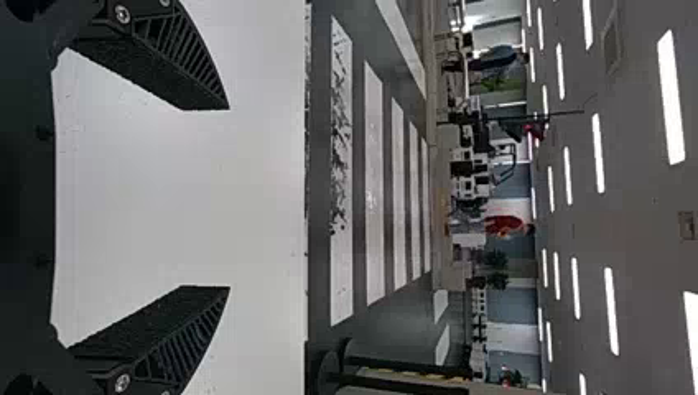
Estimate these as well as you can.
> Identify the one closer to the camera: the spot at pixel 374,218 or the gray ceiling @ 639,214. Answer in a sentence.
Of the gray ceiling @ 639,214 and the spot at pixel 374,218, the one nearer the lens is the spot at pixel 374,218.
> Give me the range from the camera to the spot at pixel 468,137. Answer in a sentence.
From the viewpoint of this photo, the spot at pixel 468,137 is 8.97 metres away.
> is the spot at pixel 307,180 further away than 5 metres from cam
no
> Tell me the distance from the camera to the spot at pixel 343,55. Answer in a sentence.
Looking through the camera, the spot at pixel 343,55 is about 2.85 metres away.
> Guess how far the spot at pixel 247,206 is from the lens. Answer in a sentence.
The spot at pixel 247,206 sits 0.47 metres from the camera.
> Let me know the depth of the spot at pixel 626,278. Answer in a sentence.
The depth of the spot at pixel 626,278 is 4.68 metres.
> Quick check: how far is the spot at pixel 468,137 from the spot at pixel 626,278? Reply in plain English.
Straight-line distance, the spot at pixel 468,137 to the spot at pixel 626,278: 5.05 metres.
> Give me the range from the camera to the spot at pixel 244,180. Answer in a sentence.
In camera coordinates, the spot at pixel 244,180 has a depth of 0.47 metres.
